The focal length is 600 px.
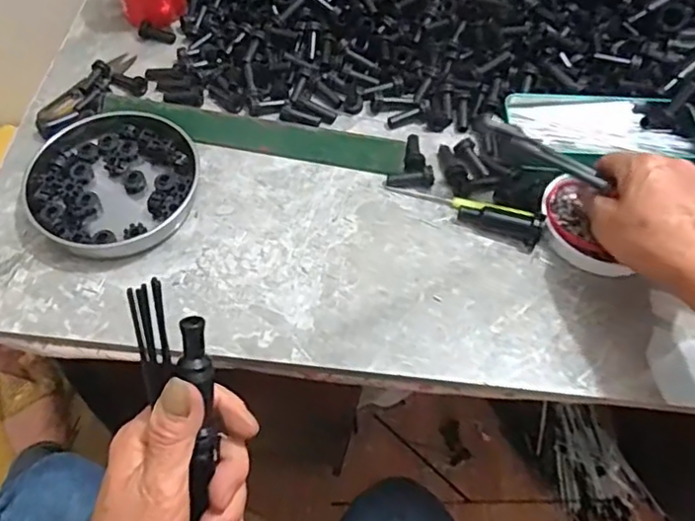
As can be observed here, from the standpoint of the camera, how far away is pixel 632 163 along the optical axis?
0.419 m

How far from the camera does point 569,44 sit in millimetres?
570

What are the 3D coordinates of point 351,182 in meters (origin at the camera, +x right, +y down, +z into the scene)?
(0.002, -0.069, 0.509)

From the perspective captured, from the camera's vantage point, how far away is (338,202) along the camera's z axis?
49.8cm

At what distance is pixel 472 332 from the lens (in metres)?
0.449

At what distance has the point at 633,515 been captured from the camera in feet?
3.818

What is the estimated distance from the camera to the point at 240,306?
44.3 cm

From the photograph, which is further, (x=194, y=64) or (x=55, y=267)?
(x=194, y=64)

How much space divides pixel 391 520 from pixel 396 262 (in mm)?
298

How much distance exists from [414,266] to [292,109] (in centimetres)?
18.3

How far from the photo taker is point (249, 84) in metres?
0.551

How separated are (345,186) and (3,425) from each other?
723 millimetres

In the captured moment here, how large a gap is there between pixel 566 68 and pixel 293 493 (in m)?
0.850

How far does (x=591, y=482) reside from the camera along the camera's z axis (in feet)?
3.825

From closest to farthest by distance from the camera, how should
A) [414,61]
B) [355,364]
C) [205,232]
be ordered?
1. [355,364]
2. [205,232]
3. [414,61]

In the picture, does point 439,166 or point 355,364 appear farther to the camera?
point 439,166

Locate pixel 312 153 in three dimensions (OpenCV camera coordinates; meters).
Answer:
(-0.033, -0.096, 0.518)

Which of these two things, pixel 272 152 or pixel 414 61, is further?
pixel 414 61

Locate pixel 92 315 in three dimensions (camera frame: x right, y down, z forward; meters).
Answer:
(-0.192, 0.040, 0.432)

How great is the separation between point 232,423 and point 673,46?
522mm

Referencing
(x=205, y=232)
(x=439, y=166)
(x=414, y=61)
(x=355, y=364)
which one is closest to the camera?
(x=355, y=364)

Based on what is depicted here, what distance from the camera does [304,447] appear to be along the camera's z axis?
1.112 m

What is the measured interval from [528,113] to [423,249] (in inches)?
6.36
